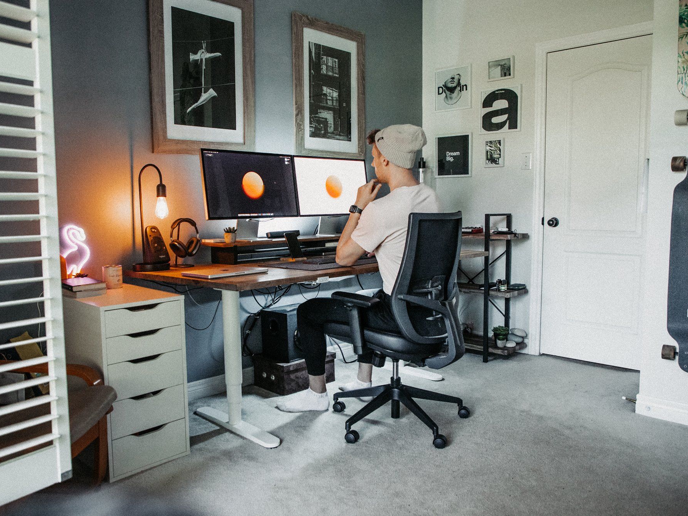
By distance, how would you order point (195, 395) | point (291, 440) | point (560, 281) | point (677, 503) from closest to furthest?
point (677, 503) → point (291, 440) → point (195, 395) → point (560, 281)

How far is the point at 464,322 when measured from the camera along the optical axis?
13.6 feet

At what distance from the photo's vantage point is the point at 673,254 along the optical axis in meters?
2.53

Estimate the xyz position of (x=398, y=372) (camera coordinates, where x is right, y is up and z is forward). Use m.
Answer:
(0.31, -0.66, 3.11)

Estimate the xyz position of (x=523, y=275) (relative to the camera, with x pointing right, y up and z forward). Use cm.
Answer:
(126, -13, 385)

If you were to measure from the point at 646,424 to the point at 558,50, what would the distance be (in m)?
2.36

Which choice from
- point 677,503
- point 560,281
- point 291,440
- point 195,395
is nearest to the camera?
point 677,503

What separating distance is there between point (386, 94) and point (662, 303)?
90.0 inches

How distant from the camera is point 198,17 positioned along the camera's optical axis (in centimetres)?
273

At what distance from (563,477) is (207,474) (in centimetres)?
134

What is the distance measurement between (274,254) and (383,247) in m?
0.68

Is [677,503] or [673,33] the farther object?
[673,33]

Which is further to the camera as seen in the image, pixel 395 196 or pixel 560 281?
pixel 560 281

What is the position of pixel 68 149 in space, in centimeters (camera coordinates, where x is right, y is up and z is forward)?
(-120, 47, 233)

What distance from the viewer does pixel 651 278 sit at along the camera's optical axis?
103 inches

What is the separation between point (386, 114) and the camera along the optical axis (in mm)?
3957

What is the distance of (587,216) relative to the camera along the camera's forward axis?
3.55m

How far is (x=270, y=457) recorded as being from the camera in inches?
86.5

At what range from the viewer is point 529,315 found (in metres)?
3.82

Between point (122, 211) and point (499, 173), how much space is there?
2565mm

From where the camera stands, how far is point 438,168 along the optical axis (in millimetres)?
4165

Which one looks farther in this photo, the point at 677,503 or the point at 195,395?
the point at 195,395

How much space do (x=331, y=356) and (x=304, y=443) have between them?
0.84 meters
